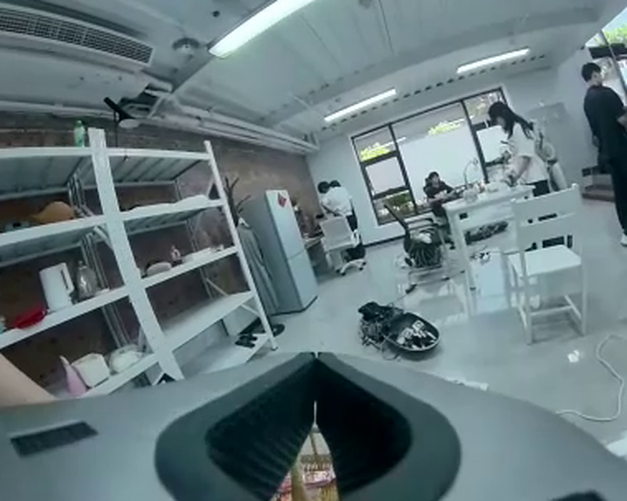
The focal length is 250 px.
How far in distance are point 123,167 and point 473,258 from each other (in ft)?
12.077

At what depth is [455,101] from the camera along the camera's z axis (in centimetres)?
394.9

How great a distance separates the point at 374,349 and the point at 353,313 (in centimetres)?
78.2

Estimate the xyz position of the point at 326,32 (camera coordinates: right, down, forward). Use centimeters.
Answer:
(12.7, -229.1, 210.4)

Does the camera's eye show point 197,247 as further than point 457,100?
No

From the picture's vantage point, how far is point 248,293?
2198 millimetres

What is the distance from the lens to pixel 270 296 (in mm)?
2683

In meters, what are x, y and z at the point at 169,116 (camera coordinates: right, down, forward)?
(-1.489, -1.357, 2.180)

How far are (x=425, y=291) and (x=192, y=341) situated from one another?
7.738ft

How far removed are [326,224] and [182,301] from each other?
2462 millimetres

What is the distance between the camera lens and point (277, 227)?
9.423 ft

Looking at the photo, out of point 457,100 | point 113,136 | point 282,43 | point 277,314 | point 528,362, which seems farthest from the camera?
point 457,100

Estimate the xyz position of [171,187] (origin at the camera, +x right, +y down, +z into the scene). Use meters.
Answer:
(-1.476, -0.636, 2.358)

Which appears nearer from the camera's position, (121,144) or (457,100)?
(121,144)

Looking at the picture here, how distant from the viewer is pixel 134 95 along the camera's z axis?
1708 millimetres

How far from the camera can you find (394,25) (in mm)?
2138

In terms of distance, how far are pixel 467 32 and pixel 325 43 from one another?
2022 millimetres

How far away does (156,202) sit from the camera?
219.2 centimetres

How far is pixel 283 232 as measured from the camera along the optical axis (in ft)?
9.808

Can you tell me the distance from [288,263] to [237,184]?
4.606 feet

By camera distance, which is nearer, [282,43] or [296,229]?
[282,43]

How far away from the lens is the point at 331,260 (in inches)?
177.96

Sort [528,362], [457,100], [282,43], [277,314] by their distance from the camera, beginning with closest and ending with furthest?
[528,362] < [282,43] < [277,314] < [457,100]
